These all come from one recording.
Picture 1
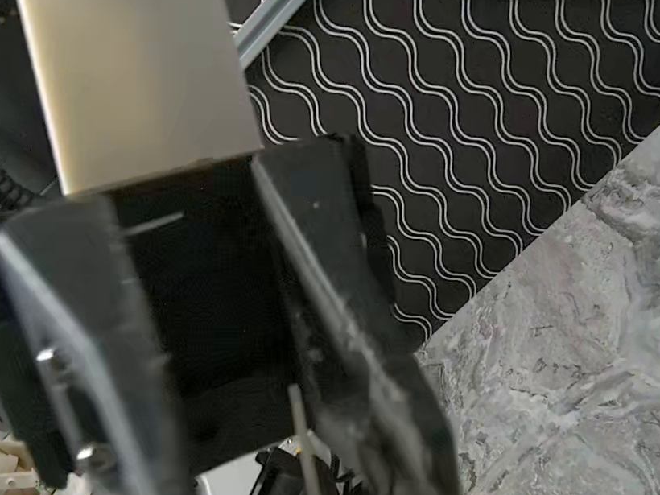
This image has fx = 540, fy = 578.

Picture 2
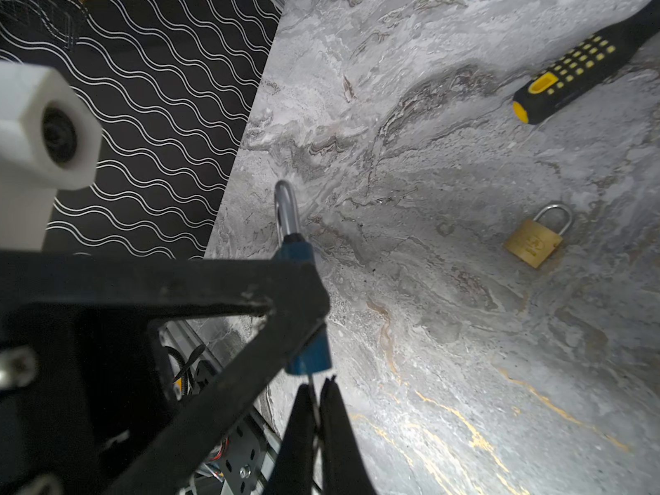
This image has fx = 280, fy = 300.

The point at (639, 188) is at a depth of 17.1 cm.
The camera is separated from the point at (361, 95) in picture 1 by 65.2 cm.
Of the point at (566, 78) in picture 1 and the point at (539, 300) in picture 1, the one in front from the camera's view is the point at (539, 300) in picture 1.
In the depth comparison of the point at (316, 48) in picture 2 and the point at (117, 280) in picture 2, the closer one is the point at (117, 280) in picture 2.
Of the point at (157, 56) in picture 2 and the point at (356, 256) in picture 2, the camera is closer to the point at (356, 256) in picture 2.
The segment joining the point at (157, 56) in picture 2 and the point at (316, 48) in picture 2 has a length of 31.0 cm.
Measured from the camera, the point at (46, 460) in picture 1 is 12.5 cm away.
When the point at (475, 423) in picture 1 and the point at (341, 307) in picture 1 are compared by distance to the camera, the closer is the point at (341, 307) in picture 1.
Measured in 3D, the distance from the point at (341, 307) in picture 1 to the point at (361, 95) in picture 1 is 58.4 cm.
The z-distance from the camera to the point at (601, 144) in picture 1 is 69.9 cm.
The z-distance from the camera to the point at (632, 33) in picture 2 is 17.3 cm.
